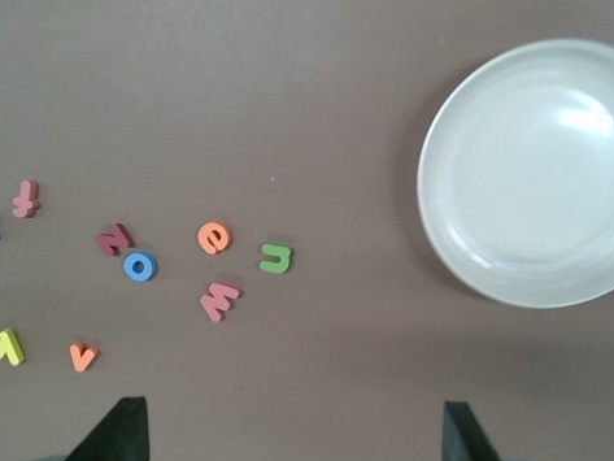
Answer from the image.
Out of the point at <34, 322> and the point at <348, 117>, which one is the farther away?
point at <34, 322>
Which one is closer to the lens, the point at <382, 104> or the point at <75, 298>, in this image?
point at <382, 104>
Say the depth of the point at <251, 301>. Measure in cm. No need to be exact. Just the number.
44
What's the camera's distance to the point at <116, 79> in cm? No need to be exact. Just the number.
42
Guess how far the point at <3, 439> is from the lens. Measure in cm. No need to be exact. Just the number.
51
